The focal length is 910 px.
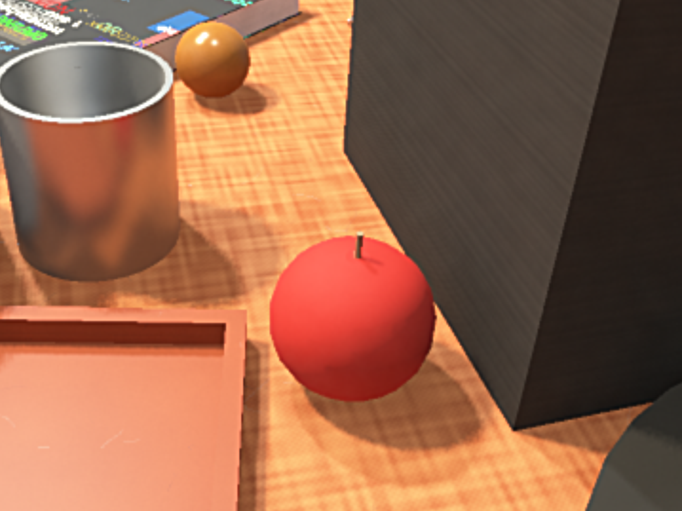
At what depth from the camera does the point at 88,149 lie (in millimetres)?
344

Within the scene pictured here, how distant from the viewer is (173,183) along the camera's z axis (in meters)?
0.389

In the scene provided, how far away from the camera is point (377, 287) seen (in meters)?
0.308

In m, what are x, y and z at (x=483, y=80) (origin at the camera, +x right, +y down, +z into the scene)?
(0.049, -0.061, 0.313)

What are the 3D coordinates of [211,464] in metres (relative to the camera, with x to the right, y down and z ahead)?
(-0.044, 0.070, 0.308)

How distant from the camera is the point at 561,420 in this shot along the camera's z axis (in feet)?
1.108

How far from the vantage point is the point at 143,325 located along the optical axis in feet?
1.133

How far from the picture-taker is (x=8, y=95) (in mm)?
372

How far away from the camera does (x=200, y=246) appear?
1.337 feet

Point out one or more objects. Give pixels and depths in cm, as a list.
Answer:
- ball [213, 59]: 49.0 cm
- mug [90, 168]: 34.9 cm

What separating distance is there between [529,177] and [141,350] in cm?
16.0

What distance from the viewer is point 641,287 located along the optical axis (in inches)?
12.04
